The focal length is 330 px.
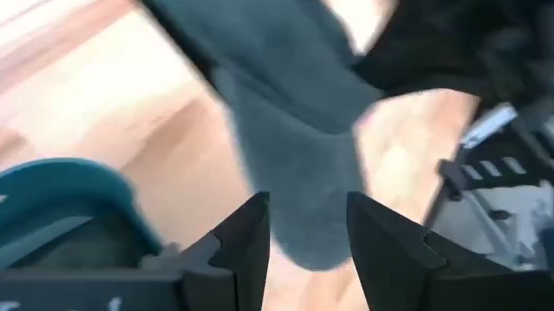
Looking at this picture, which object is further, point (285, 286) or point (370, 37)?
point (370, 37)

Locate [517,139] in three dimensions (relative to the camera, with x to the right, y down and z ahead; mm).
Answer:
(443, -29, 588)

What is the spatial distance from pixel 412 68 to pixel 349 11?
35.4 cm

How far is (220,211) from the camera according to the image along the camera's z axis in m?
0.343

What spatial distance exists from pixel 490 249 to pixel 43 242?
2063 millimetres

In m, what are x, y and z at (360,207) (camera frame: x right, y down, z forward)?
(0.023, 0.014, 0.090)

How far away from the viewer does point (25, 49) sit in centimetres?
29.7

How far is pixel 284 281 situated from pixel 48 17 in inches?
14.09

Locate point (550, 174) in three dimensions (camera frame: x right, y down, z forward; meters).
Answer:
(0.520, 0.035, 0.605)

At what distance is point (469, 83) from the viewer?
17.5 centimetres

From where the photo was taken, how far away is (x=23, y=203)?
229mm

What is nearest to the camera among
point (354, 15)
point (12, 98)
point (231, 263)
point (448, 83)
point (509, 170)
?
point (231, 263)

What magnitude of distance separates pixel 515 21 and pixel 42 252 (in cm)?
35.8

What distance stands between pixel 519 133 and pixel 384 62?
0.553m

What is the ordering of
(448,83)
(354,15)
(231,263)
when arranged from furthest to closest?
(354,15)
(448,83)
(231,263)

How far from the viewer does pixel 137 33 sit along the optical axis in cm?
34.4

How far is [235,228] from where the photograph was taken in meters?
0.077

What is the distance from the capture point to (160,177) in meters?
0.325

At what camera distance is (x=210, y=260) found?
2.48 inches

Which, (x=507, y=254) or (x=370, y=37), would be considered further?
(x=507, y=254)

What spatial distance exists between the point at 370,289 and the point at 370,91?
0.423ft

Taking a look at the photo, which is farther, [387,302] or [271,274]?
[271,274]

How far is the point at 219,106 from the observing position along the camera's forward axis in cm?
36.6
